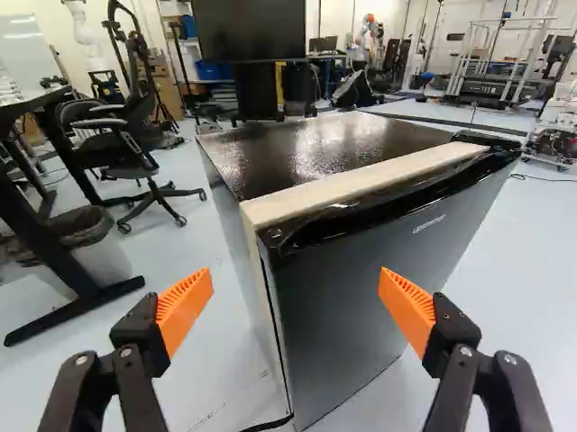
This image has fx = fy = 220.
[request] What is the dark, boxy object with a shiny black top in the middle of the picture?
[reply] It looks like a small fridge.
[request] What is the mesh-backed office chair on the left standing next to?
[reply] It is standing next to a dark-legged table.
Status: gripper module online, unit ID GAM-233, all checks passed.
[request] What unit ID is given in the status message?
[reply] GAM-233
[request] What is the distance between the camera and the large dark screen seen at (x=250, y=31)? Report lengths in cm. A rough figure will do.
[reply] 280 centimetres.
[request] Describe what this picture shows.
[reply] A gripper with two orange-tipped fingers faces a small dark fridge on the pale floor of a cluttered lab, with office chairs, a large screen and other equipment around it.
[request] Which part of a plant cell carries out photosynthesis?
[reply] The chloroplast
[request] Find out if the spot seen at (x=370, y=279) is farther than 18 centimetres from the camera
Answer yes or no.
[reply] yes
